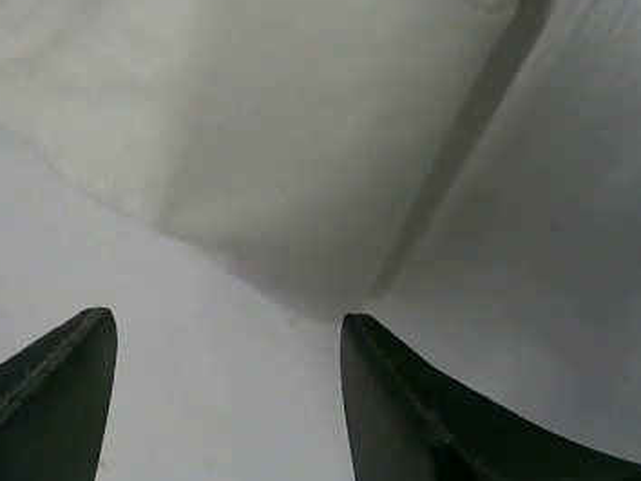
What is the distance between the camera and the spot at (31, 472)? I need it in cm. 9.3
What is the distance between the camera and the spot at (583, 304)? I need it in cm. 15.3
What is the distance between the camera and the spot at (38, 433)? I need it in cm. 9.6
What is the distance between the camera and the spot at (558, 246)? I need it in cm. 15.3
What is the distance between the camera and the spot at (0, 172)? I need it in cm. 25.3
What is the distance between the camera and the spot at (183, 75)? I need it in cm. 15.0
